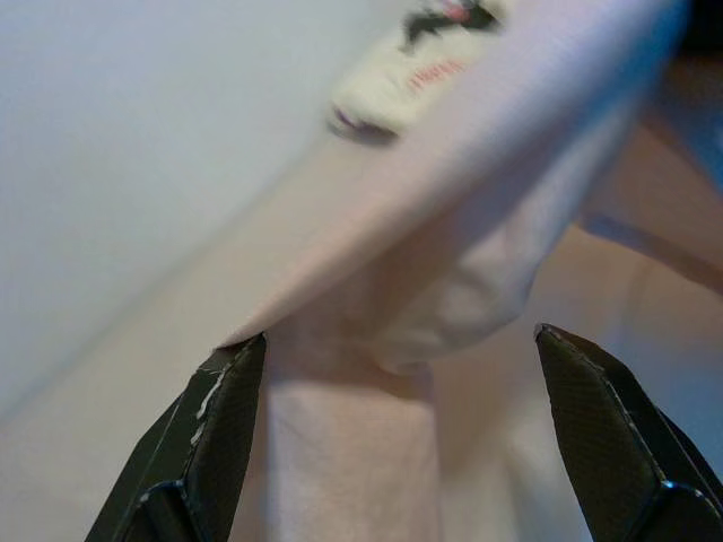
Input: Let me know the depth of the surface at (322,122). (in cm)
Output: ~93.6 cm
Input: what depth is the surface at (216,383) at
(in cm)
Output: ~8.5 cm
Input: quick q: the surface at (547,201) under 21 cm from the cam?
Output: yes
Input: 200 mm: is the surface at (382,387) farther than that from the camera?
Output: no
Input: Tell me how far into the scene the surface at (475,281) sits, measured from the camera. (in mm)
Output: ~102 mm
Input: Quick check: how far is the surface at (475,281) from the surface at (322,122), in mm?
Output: ~895 mm
